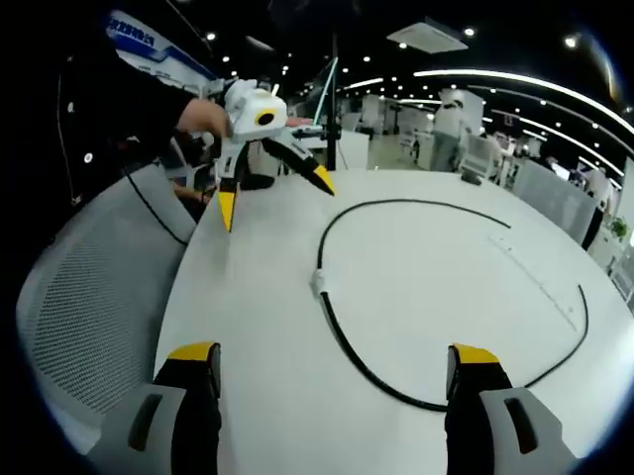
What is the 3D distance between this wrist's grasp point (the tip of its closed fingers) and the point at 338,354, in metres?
0.062

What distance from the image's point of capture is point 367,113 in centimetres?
464.3

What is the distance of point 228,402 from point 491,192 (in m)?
0.906

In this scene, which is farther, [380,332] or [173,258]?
[173,258]

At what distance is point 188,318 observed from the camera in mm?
195

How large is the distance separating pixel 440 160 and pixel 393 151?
56.00 inches

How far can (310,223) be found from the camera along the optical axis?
368 millimetres

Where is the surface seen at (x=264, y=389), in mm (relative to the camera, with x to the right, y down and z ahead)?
(-51, 122, 142)

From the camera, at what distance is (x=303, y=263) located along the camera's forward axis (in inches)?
10.97

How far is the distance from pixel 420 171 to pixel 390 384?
0.737m

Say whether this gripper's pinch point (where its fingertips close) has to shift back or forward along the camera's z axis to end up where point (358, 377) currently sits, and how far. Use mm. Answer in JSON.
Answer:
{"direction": "forward", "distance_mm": 28}

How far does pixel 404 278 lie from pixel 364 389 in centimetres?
15.1

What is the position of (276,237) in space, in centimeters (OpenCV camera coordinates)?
(-7.6, -1.2, 32.9)

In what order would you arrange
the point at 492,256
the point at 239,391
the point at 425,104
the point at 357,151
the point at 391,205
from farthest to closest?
the point at 425,104 → the point at 357,151 → the point at 391,205 → the point at 492,256 → the point at 239,391

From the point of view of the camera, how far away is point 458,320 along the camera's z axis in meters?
0.193

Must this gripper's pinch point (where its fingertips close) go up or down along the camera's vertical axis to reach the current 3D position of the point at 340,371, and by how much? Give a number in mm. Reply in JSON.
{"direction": "down", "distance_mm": 48}

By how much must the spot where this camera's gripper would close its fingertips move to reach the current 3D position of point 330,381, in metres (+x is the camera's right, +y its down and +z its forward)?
(0.001, 0.054, 0.026)

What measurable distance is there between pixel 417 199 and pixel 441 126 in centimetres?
327.4

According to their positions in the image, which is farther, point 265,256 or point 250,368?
point 265,256

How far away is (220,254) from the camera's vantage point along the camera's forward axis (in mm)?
293

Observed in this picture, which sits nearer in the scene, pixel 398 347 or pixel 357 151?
pixel 398 347

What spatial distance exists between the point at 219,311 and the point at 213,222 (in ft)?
0.769

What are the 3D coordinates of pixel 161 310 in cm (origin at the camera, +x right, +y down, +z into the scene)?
(-22.8, 9.1, 21.9)

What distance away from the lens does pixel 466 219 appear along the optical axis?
1.292 feet

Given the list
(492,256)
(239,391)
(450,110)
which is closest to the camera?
(239,391)

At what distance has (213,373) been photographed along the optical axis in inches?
3.17

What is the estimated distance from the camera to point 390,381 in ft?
0.485
